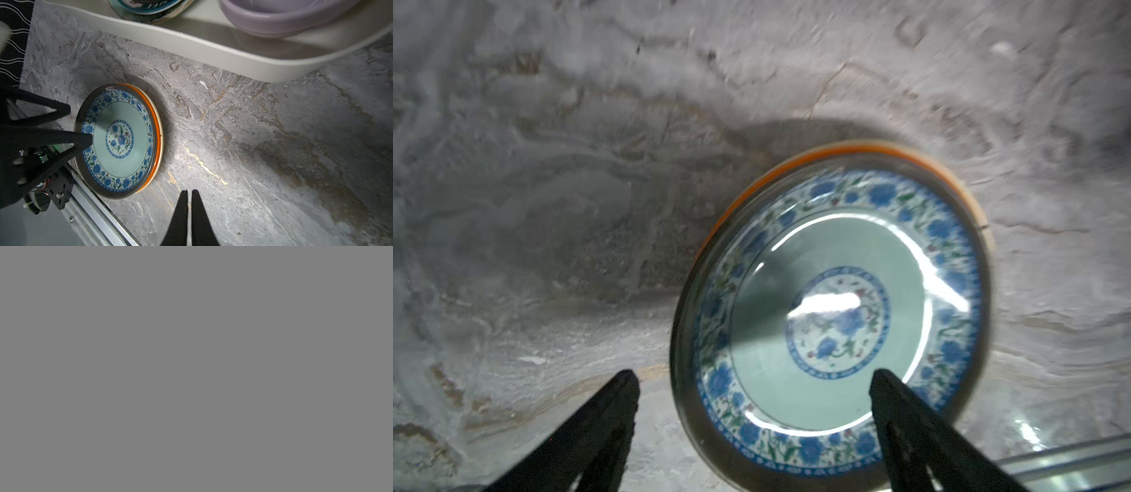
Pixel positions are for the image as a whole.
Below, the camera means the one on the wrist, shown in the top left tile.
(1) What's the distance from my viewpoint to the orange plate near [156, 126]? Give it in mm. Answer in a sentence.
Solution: The z-distance from the camera to the orange plate near [156, 126] is 176 millimetres.
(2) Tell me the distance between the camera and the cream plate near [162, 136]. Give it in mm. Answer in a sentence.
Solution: From where the picture was taken, the cream plate near [162, 136] is about 177 millimetres away.
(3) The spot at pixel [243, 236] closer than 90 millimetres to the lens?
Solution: no
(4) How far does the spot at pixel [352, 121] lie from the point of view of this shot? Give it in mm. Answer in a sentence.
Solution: The range from the camera to the spot at pixel [352, 121] is 118 millimetres.
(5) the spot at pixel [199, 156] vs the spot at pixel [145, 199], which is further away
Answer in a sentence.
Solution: Between the spot at pixel [199, 156] and the spot at pixel [145, 199], the more distant from the lens is the spot at pixel [145, 199].
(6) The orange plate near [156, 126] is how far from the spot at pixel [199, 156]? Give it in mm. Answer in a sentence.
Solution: The direct distance between the spot at pixel [199, 156] and the orange plate near [156, 126] works out to 65 millimetres.
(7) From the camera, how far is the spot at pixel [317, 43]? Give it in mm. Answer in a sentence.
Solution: Seen from the camera, the spot at pixel [317, 43] lies at a depth of 127 millimetres.
